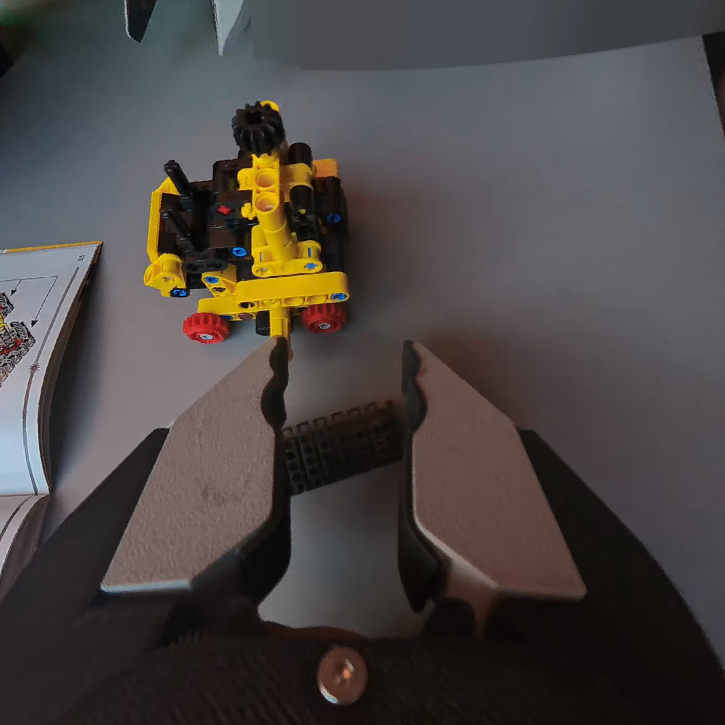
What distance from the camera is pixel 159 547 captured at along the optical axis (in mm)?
66

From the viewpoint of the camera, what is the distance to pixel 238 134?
11.2cm

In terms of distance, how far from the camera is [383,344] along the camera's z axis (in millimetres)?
174

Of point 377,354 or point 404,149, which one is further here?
point 404,149

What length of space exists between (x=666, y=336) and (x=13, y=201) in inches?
12.26

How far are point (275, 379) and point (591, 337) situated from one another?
0.13 m

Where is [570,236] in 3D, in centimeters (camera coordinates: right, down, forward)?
(9.1, -5.5, 19.0)

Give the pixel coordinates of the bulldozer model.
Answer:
[250, 228]

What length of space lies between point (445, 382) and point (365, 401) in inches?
2.38

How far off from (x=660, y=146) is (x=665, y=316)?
3.59 inches

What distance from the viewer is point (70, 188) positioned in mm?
216

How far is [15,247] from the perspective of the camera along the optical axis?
0.666 feet

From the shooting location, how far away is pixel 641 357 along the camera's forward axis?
0.548 feet

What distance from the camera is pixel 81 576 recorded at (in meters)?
0.06

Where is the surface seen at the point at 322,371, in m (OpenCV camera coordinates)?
(-0.017, 0.004, 0.171)

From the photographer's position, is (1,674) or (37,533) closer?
(1,674)

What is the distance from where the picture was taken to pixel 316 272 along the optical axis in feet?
0.46

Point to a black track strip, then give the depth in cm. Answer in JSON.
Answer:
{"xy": [342, 444], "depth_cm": 14.9}

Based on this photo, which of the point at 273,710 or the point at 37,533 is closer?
the point at 273,710
